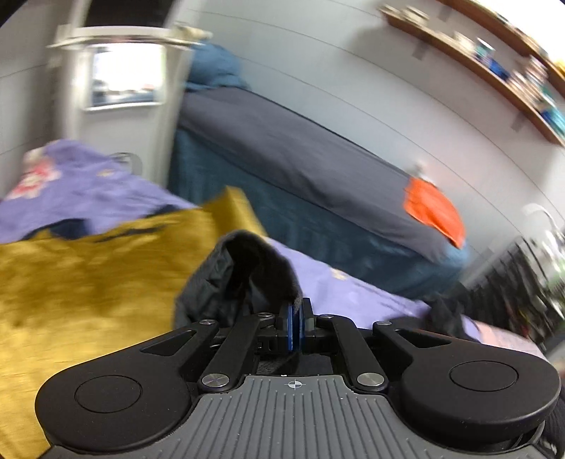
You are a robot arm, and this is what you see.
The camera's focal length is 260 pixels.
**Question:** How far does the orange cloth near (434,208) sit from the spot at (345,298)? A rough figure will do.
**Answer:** about 27 inches

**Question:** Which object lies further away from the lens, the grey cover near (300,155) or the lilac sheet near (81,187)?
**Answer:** the grey cover

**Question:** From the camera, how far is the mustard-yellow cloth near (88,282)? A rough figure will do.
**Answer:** about 8 inches

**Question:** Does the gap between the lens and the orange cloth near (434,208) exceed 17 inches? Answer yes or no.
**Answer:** yes

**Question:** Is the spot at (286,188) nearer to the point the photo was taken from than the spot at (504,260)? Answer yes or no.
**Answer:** yes

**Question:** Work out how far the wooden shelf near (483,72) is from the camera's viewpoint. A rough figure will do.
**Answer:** about 35 inches

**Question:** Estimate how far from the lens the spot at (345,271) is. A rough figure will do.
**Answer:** about 40 inches

